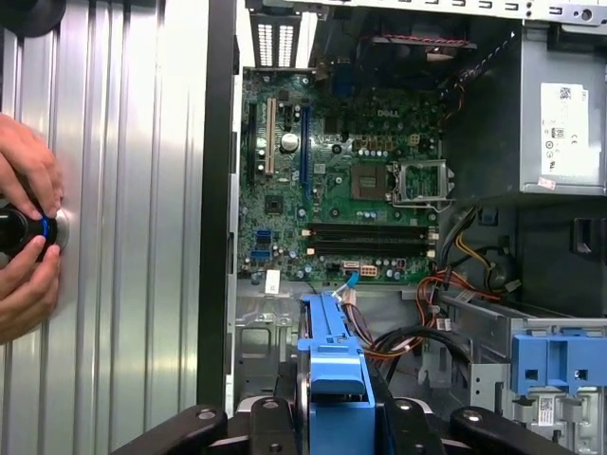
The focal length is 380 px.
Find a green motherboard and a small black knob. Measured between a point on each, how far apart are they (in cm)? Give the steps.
Green motherboard: pixel (342, 179), depth ≈ 44.5 cm
Small black knob: pixel (17, 227), depth ≈ 38.5 cm
Gap in the image plane ≈ 34.8 cm
Depth gap = 44.5 - 38.5 = 6.0 cm
Distance = √(gap in the image plane² + depth gap²) = √(34.8² + 6.0²) = 35.3 cm
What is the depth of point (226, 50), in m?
0.279
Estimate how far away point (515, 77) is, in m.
0.320
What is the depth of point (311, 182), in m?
0.442
